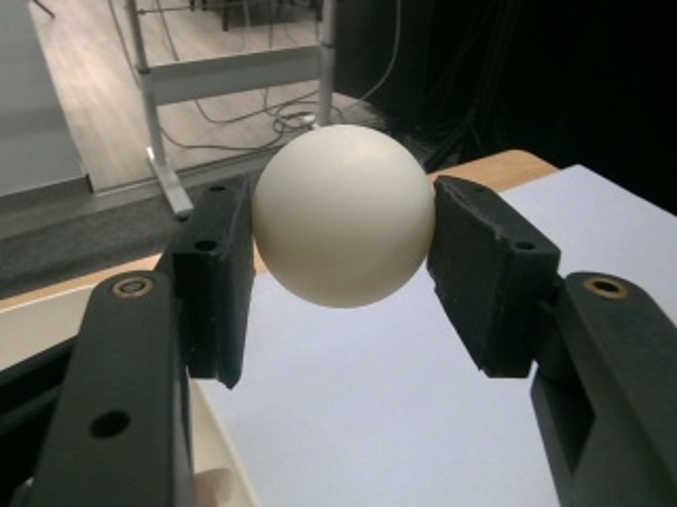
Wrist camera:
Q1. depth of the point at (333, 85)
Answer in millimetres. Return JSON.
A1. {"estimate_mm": 2052}

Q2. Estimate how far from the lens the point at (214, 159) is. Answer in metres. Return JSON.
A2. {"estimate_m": 1.946}

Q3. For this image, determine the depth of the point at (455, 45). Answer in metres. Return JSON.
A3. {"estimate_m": 1.717}

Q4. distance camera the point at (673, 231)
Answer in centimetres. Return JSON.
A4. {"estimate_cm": 57.9}

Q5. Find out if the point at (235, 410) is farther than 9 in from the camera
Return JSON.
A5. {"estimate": true}

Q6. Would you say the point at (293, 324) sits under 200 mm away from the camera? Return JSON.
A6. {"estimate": false}

